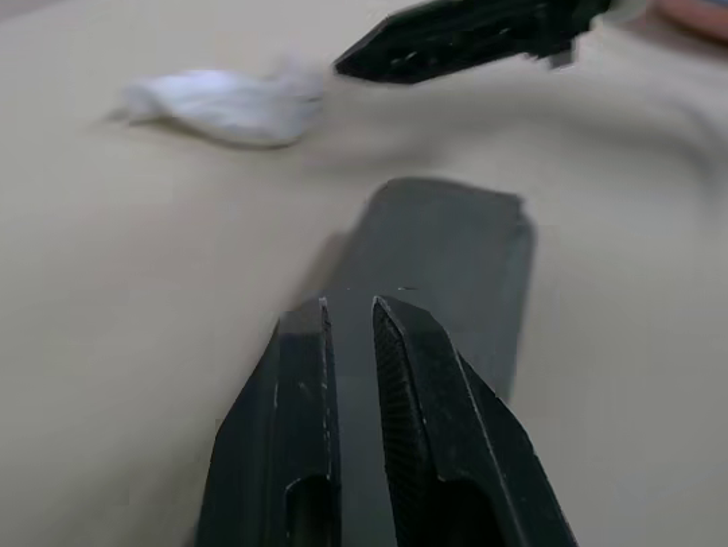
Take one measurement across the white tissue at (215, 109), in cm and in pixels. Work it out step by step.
Real size ≈ 10.0 cm
Opposite edges: (128, 117), (321, 101)
Apparent size = sqrt((321 - 128)^2 + (117 - 101)^2) = 194 px
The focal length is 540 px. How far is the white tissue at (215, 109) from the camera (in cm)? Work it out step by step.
Depth = focal length * real size / apparent size = 540 * 10.0 / 194 = 27.8 cm
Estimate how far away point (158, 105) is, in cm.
26.9
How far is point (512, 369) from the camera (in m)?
0.15
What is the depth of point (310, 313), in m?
0.09
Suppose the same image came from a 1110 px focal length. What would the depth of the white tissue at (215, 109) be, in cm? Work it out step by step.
Depth = focal length * real size / apparent size = 1110 * 10.0 / 194 = 57.2 cm
